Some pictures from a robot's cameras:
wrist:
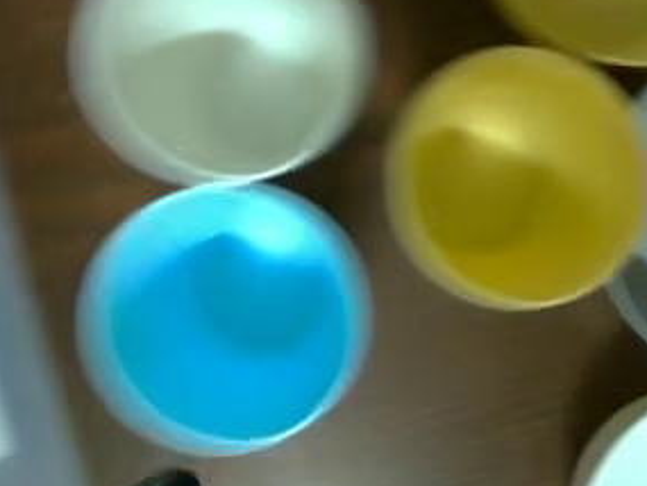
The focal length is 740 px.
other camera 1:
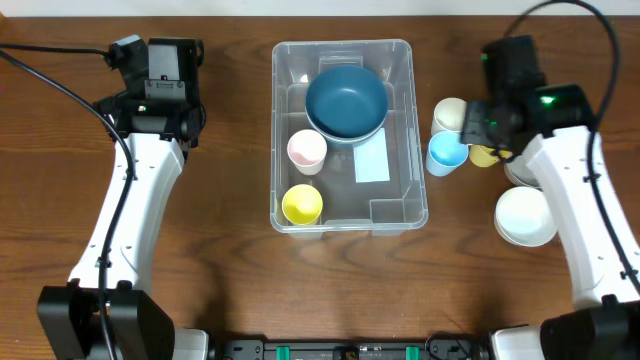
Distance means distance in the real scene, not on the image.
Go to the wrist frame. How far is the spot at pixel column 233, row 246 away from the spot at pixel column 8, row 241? 8.5 centimeters
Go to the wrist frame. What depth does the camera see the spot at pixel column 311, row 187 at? 29.8 centimeters
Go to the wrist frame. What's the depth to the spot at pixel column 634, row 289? 28.8 centimeters
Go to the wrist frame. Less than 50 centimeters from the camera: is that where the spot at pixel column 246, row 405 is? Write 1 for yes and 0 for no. 1
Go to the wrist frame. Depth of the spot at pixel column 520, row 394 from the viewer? 29.5 centimeters
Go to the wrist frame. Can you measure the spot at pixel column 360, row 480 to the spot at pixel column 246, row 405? 7.6 centimeters
